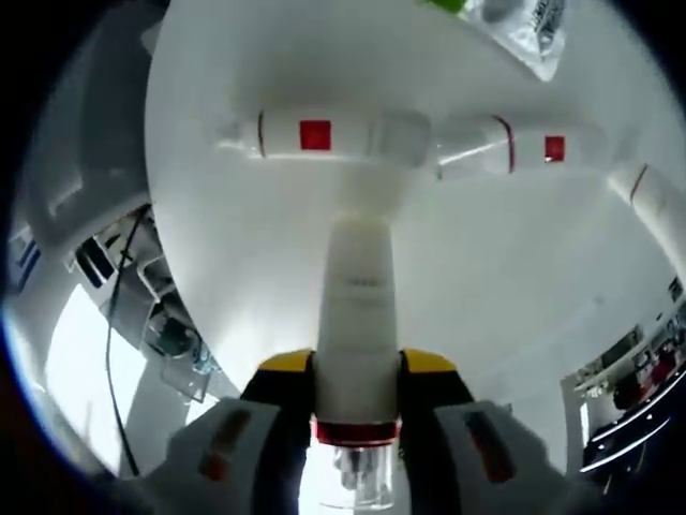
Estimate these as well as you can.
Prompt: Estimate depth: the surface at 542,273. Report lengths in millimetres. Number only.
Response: 159

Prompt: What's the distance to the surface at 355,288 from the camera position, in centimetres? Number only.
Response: 11.2

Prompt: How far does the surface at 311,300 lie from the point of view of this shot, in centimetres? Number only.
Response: 22.5

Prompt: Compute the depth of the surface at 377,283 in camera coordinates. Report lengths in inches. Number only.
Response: 4.5

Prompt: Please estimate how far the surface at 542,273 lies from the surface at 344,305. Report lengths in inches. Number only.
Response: 7.6

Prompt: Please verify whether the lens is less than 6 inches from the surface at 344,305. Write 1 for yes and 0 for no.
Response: 1

